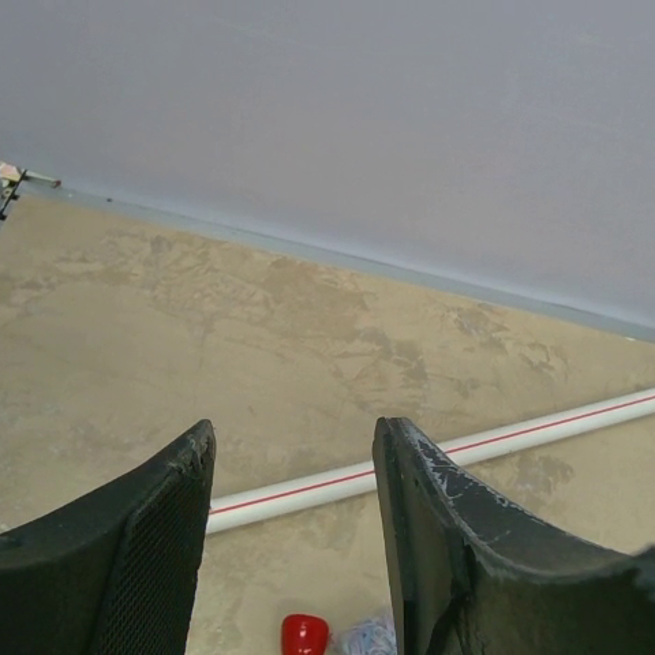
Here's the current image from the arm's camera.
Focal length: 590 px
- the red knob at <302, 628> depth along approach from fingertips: 45 mm
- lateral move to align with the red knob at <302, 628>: 18 mm left
